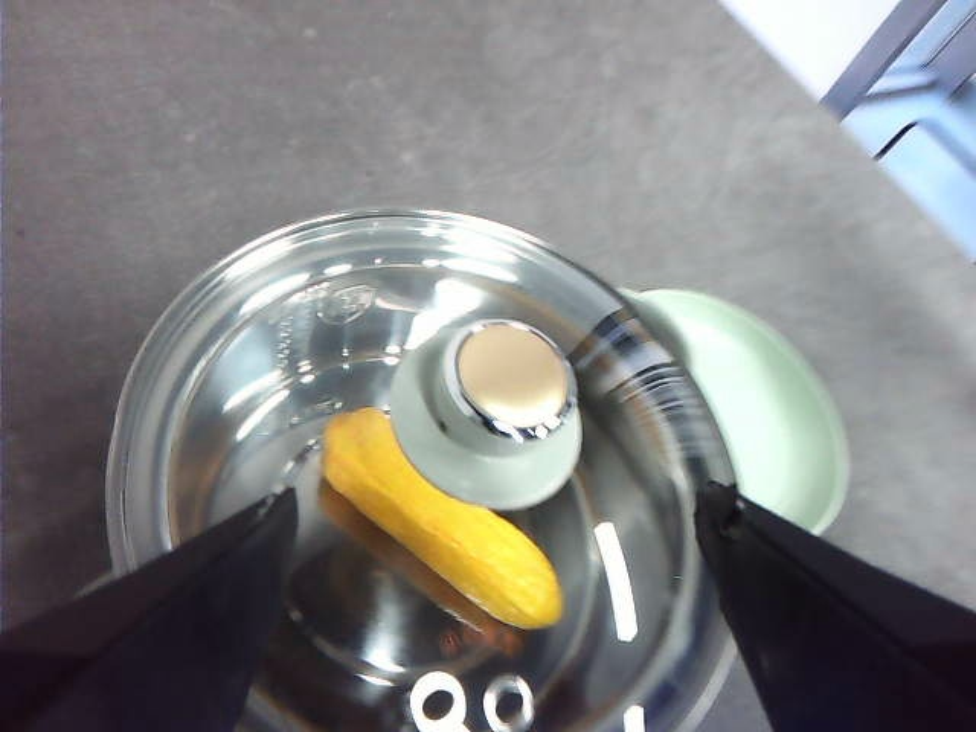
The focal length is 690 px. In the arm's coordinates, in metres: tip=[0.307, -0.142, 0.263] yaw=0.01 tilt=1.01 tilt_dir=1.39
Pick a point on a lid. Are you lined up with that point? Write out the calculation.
Lid: pixel (296, 334)
Spot straight below the gripper: (370, 694)
Gap right in the image ≈ -0.054 m
Gap up in the image ≈ 0.138 m
Image right, in the arm's axes = (cos(yaw), sin(yaw)) = (cos(0.01), sin(0.01)) = (1.000, 0.010)
Image up, in the arm's axes = (-sin(yaw), cos(yaw)) = (-0.010, 1.000)
Move = gap right * image right + gap up * image up = -0.054 * (1.000, 0.010) + 0.138 * (-0.010, 1.000) = (-0.055, 0.137) m
Target = tip + move = (0.307, -0.142) + (-0.055, 0.137) = (0.252, -0.005) m
Length of the move = sqrt((-0.055)^2 + 0.137^2) = 0.148 m
Lined up (within 0.02 m)? 0.148 >= 0.02, so no
